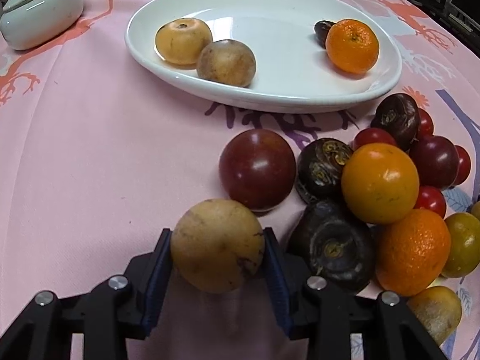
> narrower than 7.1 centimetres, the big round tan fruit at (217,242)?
yes
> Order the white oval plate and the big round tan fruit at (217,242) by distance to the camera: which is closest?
the big round tan fruit
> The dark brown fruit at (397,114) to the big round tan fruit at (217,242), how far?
14.3 centimetres
